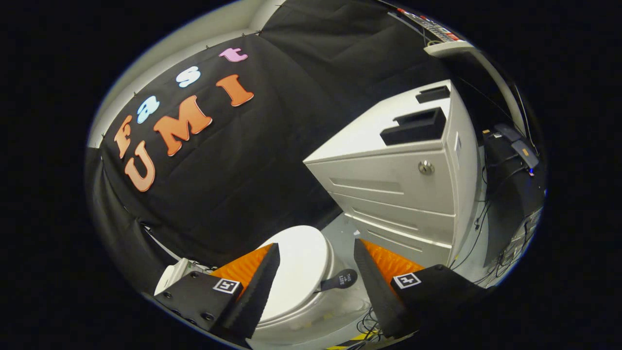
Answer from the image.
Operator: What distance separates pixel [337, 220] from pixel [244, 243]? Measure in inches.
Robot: Around 33.0in.
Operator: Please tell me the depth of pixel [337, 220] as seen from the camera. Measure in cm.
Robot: Close to 139.8cm.
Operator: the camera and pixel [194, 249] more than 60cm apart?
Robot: yes
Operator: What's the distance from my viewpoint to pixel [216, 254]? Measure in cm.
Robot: I'd say 101.5cm.
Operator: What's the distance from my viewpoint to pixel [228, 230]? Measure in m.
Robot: Looks like 1.007m.
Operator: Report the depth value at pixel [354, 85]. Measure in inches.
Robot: 37.5in from the camera.
